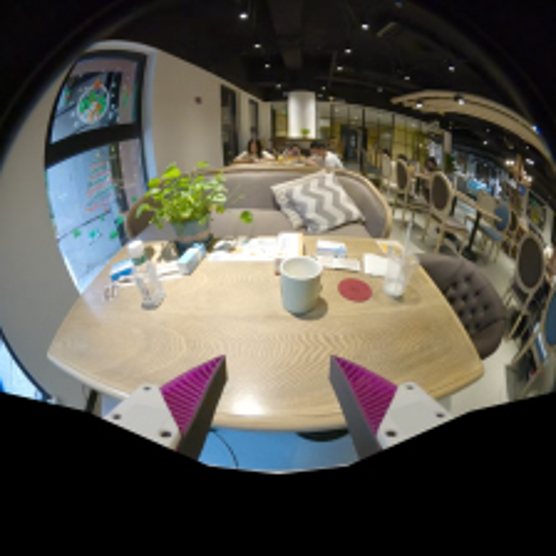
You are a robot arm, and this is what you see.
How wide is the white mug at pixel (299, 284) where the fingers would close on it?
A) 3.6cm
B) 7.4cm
B) 7.4cm
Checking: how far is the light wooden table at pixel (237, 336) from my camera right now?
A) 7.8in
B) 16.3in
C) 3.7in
B) 16.3in
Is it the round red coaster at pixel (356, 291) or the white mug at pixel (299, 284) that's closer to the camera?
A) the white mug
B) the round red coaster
A) the white mug
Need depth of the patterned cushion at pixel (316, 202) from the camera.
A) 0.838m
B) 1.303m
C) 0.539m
B) 1.303m
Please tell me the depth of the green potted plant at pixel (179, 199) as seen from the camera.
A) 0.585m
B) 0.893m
A) 0.585m
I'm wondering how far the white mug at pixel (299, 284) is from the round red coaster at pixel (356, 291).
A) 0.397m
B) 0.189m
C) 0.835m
B) 0.189m
